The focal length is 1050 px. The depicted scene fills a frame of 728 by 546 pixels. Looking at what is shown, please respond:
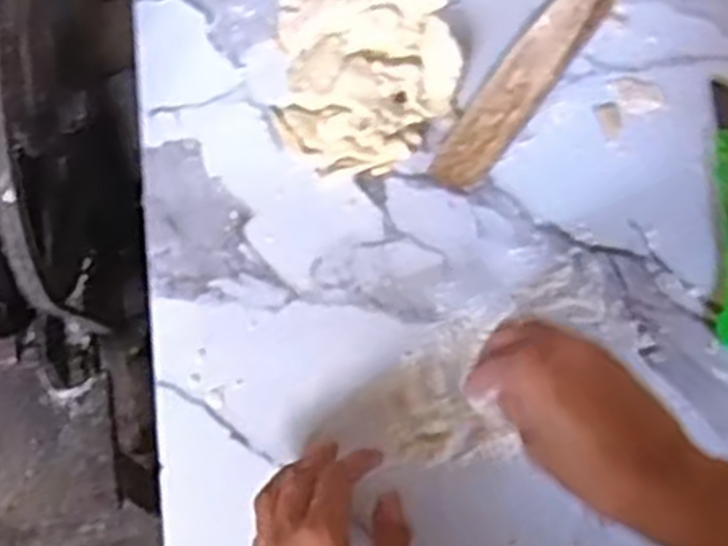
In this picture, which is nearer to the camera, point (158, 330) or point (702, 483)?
point (702, 483)

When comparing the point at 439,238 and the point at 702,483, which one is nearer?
the point at 702,483

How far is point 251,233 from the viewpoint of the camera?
0.668m

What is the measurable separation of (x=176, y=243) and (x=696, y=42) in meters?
0.373

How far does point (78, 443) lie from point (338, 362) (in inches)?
12.17

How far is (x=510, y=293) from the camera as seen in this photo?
66.0 cm

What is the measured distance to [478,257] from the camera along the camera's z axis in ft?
2.192

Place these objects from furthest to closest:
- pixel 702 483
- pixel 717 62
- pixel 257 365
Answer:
1. pixel 717 62
2. pixel 257 365
3. pixel 702 483

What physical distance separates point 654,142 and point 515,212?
4.04 inches

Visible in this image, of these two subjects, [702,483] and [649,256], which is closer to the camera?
[702,483]

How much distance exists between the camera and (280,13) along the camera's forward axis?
0.700 m

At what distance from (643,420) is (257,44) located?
35.8 centimetres

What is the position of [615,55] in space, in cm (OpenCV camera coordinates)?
(16.8, -14.6, 71.2)

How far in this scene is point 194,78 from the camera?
697 mm

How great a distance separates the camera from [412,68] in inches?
26.62

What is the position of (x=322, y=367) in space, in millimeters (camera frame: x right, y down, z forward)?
(-26, 57, 643)

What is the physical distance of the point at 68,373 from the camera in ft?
2.779

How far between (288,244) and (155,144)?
112 millimetres

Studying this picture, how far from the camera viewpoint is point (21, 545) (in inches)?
48.60

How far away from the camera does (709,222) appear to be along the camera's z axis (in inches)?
26.54

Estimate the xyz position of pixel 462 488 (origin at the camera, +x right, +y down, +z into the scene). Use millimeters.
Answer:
(57, 126, 626)

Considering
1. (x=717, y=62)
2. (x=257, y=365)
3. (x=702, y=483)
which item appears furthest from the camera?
(x=717, y=62)

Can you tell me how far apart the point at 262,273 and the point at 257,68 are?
0.470 feet
